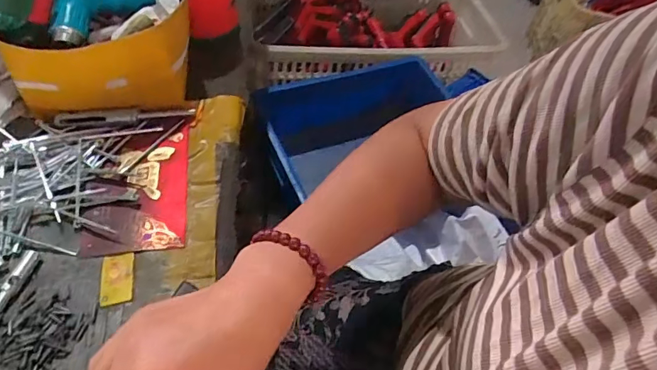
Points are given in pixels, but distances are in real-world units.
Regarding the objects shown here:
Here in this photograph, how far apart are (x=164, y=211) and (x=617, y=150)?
34.5 cm

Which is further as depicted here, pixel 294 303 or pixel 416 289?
pixel 416 289

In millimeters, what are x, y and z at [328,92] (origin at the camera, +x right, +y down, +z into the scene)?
(-1, -211, 1044)

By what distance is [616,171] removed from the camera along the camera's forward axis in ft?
0.836

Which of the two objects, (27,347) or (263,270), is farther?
(27,347)

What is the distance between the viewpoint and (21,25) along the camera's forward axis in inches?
15.52

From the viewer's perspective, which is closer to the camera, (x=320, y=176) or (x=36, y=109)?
(x=36, y=109)

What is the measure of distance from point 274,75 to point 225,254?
0.796 metres

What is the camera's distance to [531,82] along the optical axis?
0.998ft

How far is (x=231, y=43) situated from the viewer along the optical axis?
582 millimetres

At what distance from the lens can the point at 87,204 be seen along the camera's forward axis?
41.2cm

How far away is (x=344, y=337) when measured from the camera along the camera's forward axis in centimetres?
49.7

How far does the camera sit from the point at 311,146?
3.700 feet

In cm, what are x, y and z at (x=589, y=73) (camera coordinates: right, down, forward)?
(14.9, -6.4, 26.7)

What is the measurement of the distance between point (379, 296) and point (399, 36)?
1.064 meters

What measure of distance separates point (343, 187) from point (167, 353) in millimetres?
186

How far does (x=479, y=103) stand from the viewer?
0.347m

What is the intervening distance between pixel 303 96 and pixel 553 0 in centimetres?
117.6

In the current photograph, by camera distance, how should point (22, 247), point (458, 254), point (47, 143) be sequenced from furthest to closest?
point (458, 254) → point (47, 143) → point (22, 247)

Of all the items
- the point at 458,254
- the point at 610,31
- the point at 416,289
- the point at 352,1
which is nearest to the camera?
the point at 610,31

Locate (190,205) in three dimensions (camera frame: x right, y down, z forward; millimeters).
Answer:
(-127, 18, 420)

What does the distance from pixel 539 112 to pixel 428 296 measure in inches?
10.74

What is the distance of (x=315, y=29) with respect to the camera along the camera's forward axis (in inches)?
48.27
